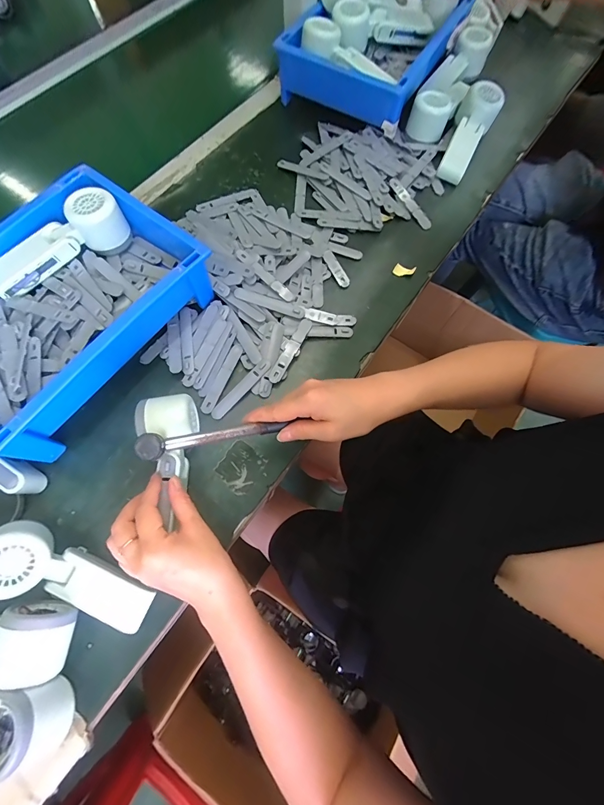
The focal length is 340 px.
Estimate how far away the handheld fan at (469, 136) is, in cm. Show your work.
Edges: (494, 82), (439, 179)
Real size ~ 17.7 cm
Apparent size = sqrt((494 - 439)**2 + (179 - 82)**2) = 112 px
Distance = focal length * real size / apparent size = 340 * 17.7 / 112 = 53.7 cm
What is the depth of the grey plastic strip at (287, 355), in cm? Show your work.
Edges: (308, 319), (270, 382)
Real size ~ 9.2 cm
Apparent size = sqrt((308 - 270)**2 + (382 - 319)**2) = 74 px
Distance = focal length * real size / apparent size = 340 * 9.2 / 74 = 42.3 cm
